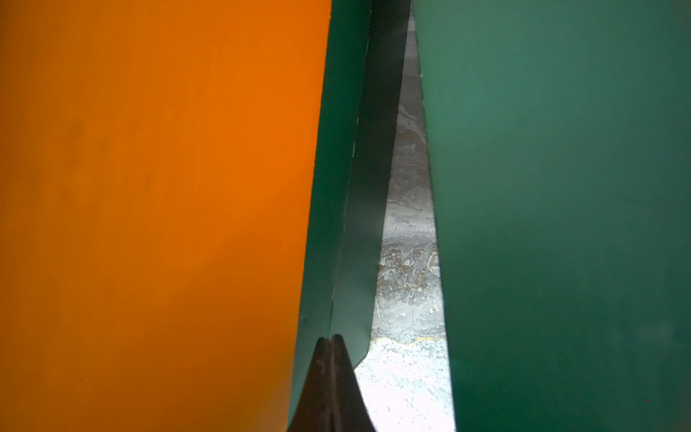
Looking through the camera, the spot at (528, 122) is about 2.4 inches away.
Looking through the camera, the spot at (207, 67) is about 2.2 inches away.
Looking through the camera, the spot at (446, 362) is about 7.0 inches away.
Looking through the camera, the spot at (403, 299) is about 7.7 inches away.
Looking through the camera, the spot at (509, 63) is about 2.5 inches away.
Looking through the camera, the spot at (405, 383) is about 7.5 inches away.
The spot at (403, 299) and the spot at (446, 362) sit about 1.9 inches from each other.
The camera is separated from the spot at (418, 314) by 7.5 inches.
